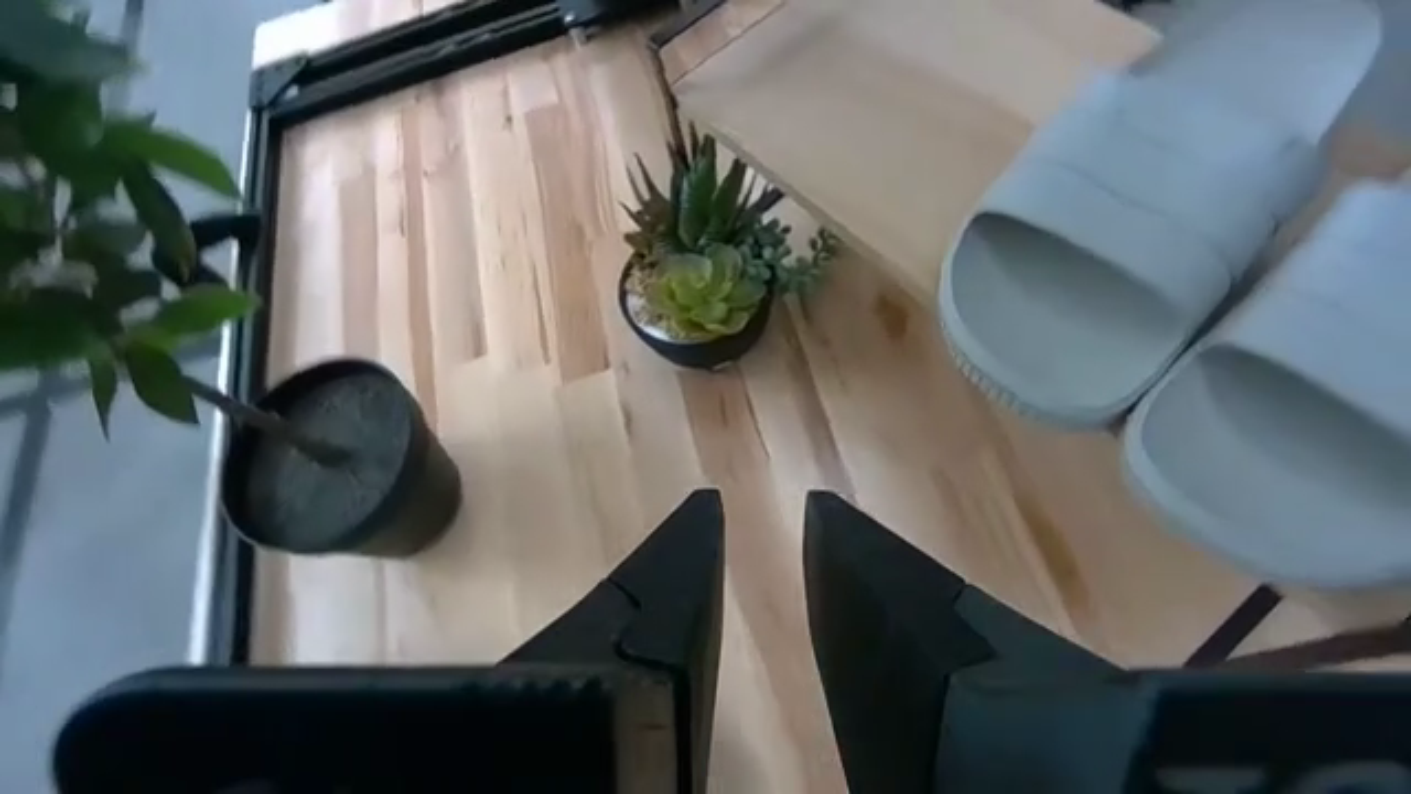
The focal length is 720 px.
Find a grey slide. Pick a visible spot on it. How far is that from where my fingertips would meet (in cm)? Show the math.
Where the fingertips would meet: pixel (777, 528), depth: about 11.0 cm
Grey slide: pixel (1143, 197), depth: about 25.7 cm
Ahead = object depth - fingertip depth = 25.7 - 11.0 = 14.7 cm
Right of the fingertips: about 14.7 cm
Down from the fingertips: about -9.4 cm
Total distance = sqrt(ahead^2 + right^2 + down^2) = sqrt(14.7^2 + 14.7^2 + (-9.4)^2) = 22.8 cm
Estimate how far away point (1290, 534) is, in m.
0.232
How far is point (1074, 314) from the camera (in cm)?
27.7
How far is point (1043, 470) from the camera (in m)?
0.424
